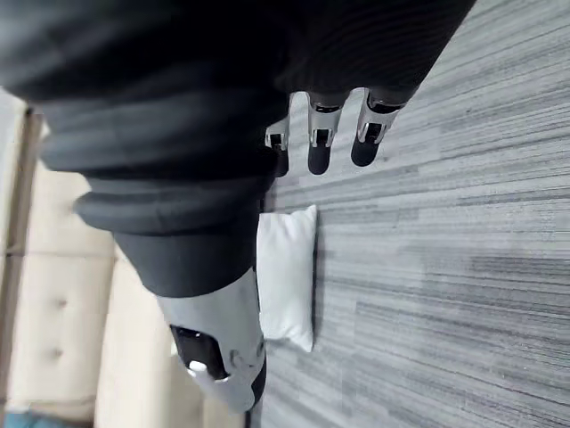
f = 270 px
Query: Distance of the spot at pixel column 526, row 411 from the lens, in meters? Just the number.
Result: 0.42
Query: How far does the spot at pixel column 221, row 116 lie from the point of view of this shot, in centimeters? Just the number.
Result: 5
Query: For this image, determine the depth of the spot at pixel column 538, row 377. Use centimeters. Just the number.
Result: 42
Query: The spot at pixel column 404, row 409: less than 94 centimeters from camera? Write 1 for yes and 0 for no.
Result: 1
